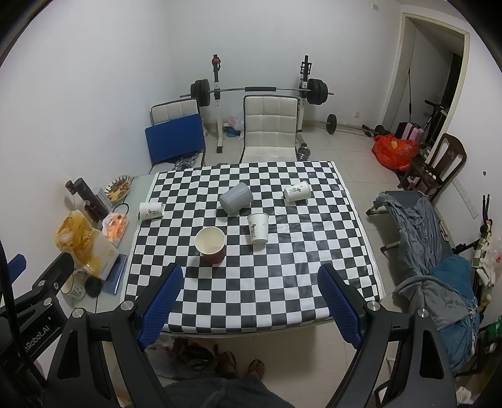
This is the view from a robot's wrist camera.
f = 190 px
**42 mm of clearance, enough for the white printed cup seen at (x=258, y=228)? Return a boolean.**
false

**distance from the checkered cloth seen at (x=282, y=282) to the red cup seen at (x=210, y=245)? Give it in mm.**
246 mm

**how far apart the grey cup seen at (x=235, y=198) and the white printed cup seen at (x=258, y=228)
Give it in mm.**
141 mm

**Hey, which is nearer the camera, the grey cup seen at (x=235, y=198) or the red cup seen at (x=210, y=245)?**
the red cup

